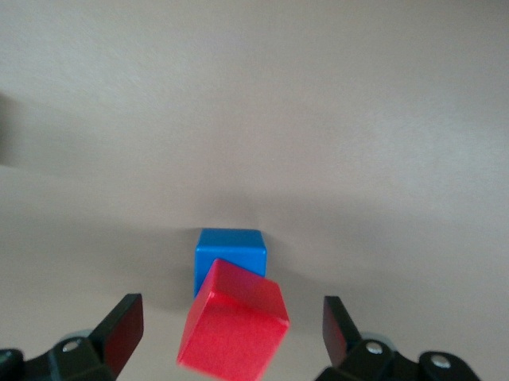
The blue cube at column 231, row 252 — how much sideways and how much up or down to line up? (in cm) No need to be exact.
left by 1 cm, up by 1 cm
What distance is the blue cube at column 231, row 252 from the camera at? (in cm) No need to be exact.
21 cm
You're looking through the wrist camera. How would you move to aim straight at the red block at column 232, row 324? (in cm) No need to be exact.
left by 0 cm, down by 1 cm
